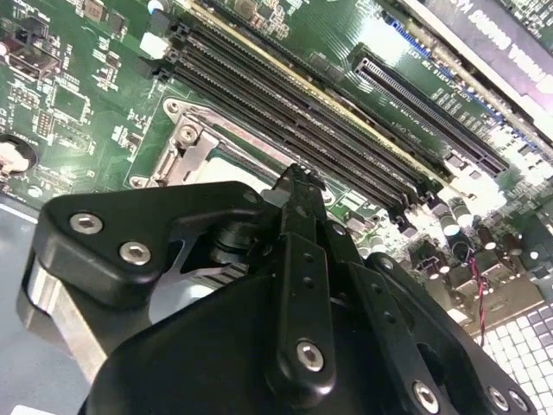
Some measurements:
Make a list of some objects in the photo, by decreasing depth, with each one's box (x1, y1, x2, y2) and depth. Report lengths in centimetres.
1. red and black wire: [467, 253, 488, 347]; 20.5 cm
2. white grid panel: [483, 305, 553, 415]; 17.7 cm
3. black memory slot: [175, 67, 397, 207]; 16.3 cm
4. black memory slot: [185, 48, 410, 198]; 15.1 cm
5. black memory slot: [191, 25, 421, 186]; 14.8 cm
6. black memory slot: [195, 0, 450, 180]; 14.3 cm
7. black expansion slot: [203, 0, 453, 182]; 14.3 cm
8. black expansion slot: [351, 45, 509, 177]; 13.6 cm

